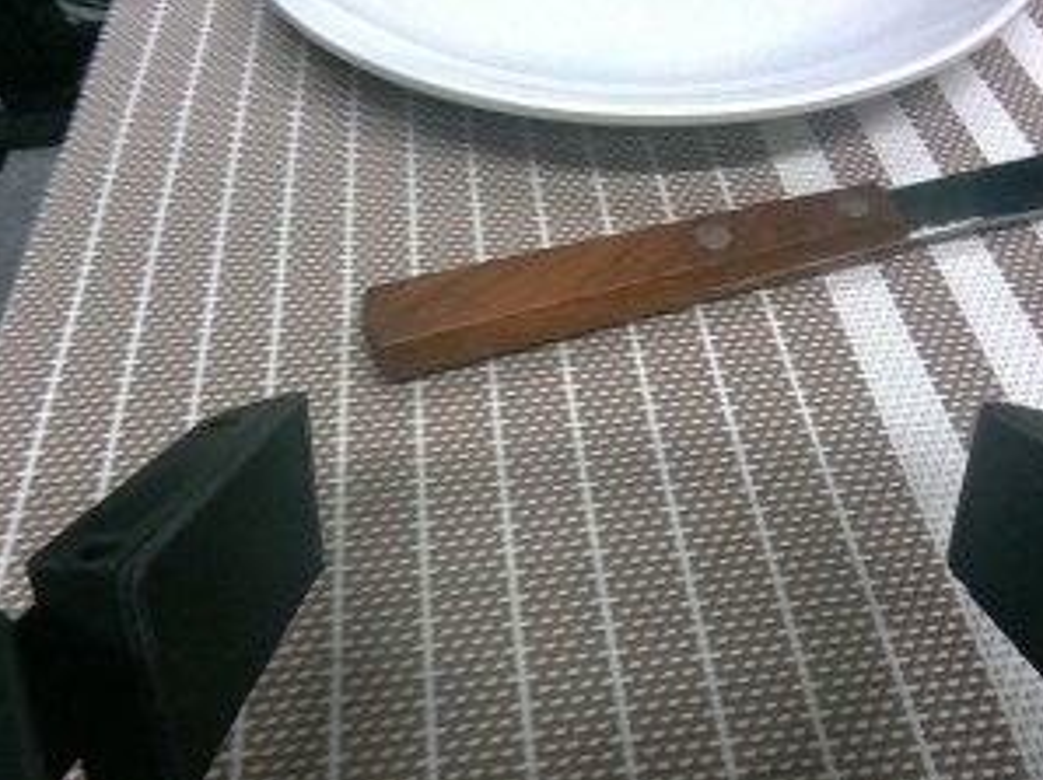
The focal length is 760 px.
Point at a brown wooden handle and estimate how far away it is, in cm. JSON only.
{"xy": [449, 316], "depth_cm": 12.8}
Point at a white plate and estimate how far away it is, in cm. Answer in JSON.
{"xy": [610, 57], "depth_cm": 17.6}
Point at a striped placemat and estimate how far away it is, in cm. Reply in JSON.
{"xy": [642, 631], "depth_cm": 10.8}
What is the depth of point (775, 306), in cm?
14.0
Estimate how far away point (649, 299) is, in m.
0.13
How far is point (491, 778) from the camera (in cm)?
9.8
